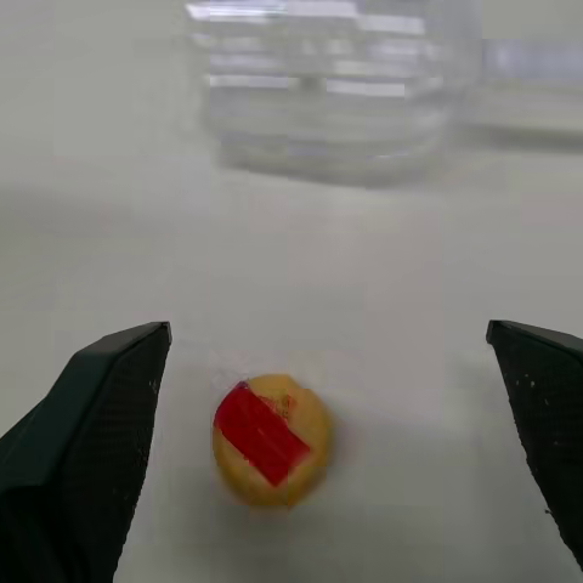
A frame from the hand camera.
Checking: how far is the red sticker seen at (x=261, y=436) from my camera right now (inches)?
The distance between the lens and the red sticker seen at (x=261, y=436) is 4.0 in.

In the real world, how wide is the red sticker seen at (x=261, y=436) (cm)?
The red sticker seen at (x=261, y=436) is approximately 1.1 cm in width.

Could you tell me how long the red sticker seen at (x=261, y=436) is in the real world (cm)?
At full length, the red sticker seen at (x=261, y=436) measures close to 2.1 cm.

